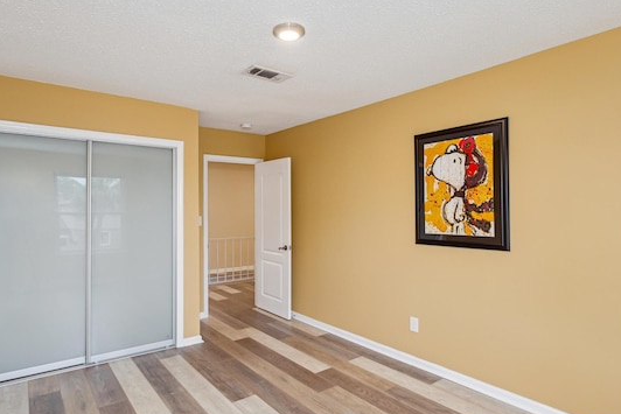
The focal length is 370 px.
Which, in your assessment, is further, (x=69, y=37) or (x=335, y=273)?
(x=335, y=273)

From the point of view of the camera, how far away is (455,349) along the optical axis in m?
3.03

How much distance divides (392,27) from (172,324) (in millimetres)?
3351

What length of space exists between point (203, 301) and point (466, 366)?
3.22m

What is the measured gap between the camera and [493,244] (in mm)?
2776

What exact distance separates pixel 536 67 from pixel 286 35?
5.65 feet

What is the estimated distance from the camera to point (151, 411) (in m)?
2.53

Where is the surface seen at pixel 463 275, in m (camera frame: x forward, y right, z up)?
(2.99, 1.22, -0.55)

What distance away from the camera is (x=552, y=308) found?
2.50m

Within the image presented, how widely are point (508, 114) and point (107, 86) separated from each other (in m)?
3.24

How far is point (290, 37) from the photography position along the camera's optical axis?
2.26 metres

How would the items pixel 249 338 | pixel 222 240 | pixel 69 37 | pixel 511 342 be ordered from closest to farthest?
pixel 69 37
pixel 511 342
pixel 249 338
pixel 222 240

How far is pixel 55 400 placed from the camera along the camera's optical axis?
2.64 m

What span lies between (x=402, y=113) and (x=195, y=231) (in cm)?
240

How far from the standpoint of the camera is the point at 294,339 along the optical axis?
13.0 feet

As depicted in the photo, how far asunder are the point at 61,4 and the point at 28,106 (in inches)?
58.8

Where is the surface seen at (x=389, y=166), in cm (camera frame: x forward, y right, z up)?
(357, 75, 39)

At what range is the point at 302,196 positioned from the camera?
185 inches

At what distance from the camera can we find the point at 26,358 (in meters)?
2.95

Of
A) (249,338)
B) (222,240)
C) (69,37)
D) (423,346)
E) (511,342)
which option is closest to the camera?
(69,37)

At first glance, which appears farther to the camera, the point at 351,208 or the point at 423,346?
the point at 351,208

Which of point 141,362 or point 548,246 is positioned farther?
point 141,362

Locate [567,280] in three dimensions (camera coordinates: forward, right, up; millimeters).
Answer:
(2438, 1658, -476)
